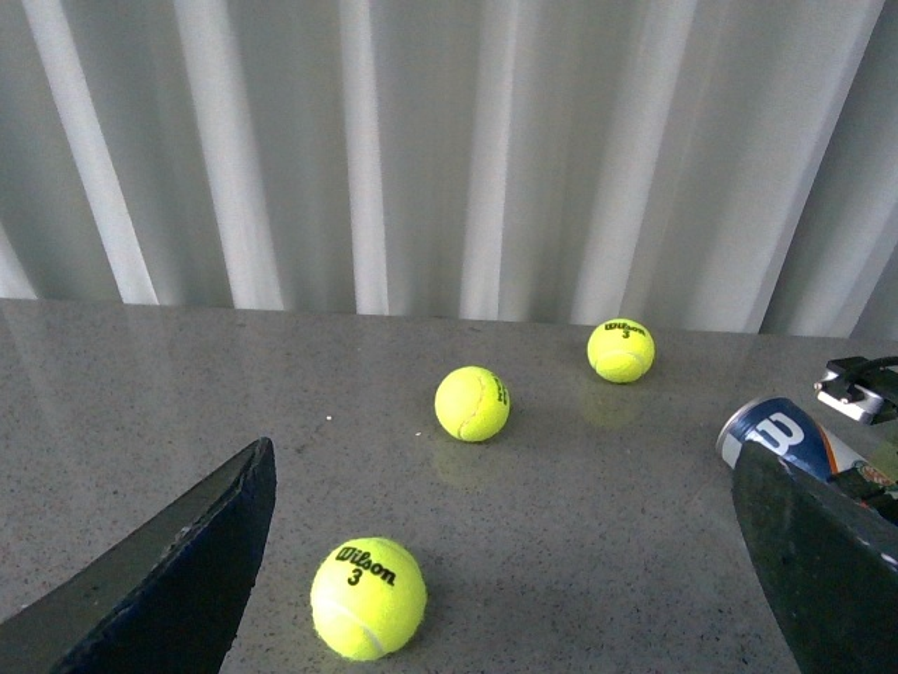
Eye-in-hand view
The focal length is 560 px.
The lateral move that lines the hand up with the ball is 0.054 meters to the left.
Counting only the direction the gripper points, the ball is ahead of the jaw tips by 0.122 meters.
